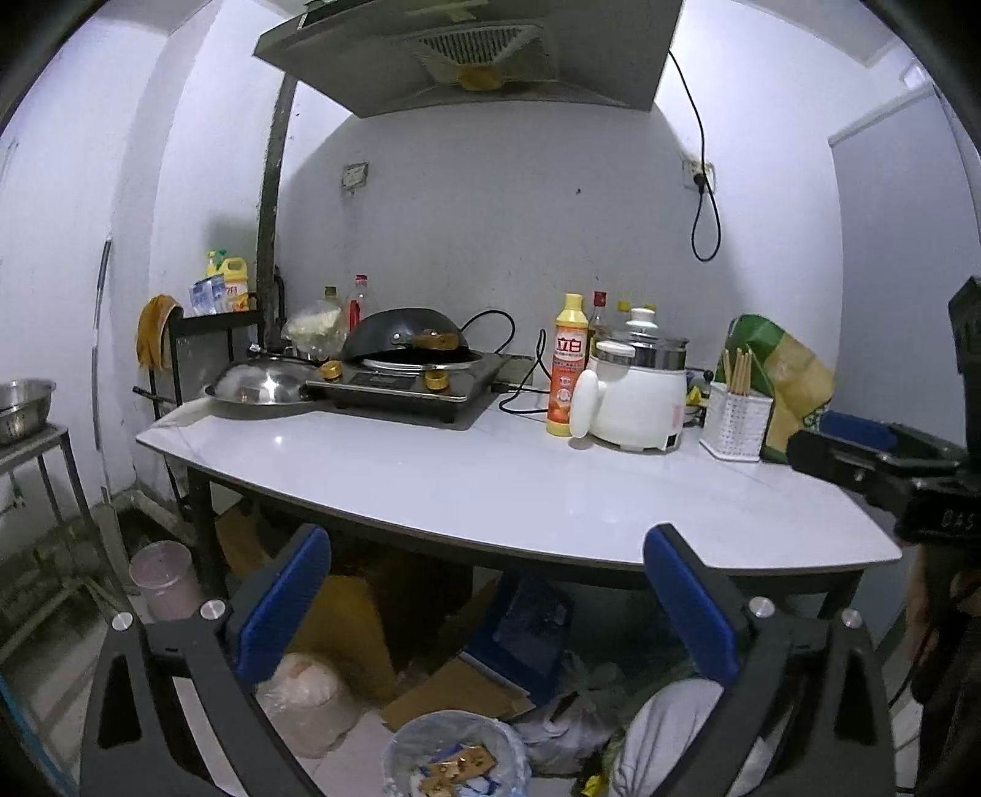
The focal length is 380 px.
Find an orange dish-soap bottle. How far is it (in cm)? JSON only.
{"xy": [570, 325], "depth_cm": 57.2}
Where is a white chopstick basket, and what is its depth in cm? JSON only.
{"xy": [737, 422], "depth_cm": 52.3}
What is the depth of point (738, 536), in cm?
34.0
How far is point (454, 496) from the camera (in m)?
0.425
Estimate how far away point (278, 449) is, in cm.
51.1
